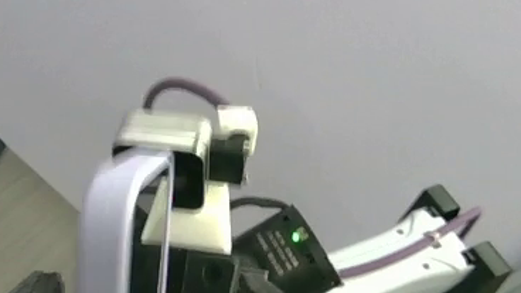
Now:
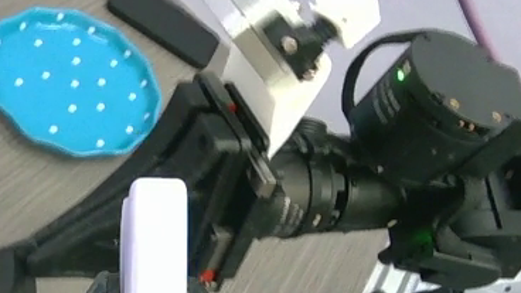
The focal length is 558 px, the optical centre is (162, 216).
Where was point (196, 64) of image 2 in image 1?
out of view
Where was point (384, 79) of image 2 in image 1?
moved
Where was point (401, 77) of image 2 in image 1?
moved
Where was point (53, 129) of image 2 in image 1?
out of view
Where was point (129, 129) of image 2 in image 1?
out of view
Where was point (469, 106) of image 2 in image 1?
moved
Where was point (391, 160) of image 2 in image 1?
moved
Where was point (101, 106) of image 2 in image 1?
out of view
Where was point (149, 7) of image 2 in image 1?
out of view
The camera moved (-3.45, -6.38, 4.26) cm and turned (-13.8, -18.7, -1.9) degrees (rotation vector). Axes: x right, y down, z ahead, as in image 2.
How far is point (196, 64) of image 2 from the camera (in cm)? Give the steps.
Same point in image 1: out of view, so can't triangulate
Depth ≈ 71.8 cm
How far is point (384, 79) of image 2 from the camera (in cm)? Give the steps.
Same point in image 1: it moved, so can't triangulate
Depth ≈ 26.0 cm
